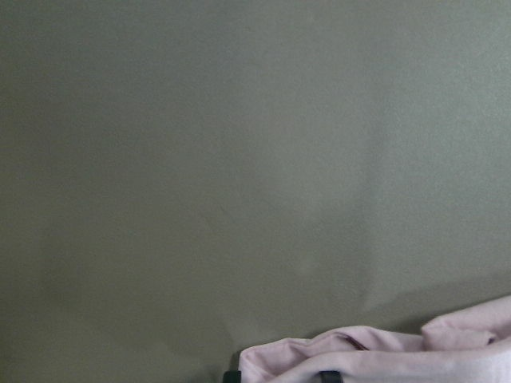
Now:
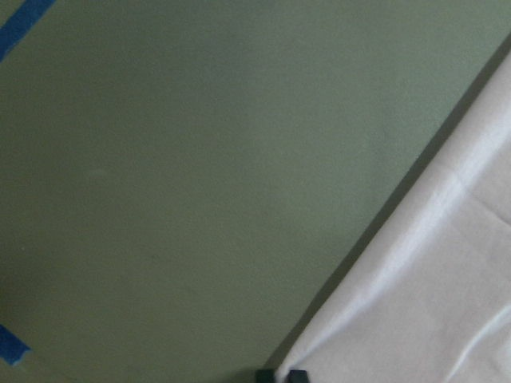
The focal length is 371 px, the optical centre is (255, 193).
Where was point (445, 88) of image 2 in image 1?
[283, 153]
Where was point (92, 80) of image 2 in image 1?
out of view
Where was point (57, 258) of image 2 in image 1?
out of view
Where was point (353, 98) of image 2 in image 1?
[190, 175]
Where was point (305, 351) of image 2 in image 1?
out of view
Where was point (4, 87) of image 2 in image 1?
out of view
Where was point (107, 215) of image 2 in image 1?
out of view
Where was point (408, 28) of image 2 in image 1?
[240, 97]
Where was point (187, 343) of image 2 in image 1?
out of view
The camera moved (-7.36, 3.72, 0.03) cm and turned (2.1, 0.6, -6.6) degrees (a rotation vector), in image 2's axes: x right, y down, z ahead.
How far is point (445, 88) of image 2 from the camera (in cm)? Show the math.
Match in image 1: (283, 153)
Lens distortion: small
Without the rotation = (283, 153) rotated by (-2.1, -0.6, 6.6) degrees = (283, 170)
Shift in x = 283 - 445 = -162 px
Pixels from centre = 283 - 255 = 28 px
Depth = (focal length * move right - pixels from centre * move ahead) / shift = (371 * (-7.36) - 28 * 0.03) / (-162) = (-2730.56 - 0.84) / (-162) = -2731.4 / (-162) = 16.9 cm
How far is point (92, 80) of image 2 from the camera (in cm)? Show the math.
Match in image 1: out of view, so can't triangulate
Estimated depth ≈ 16.1 cm
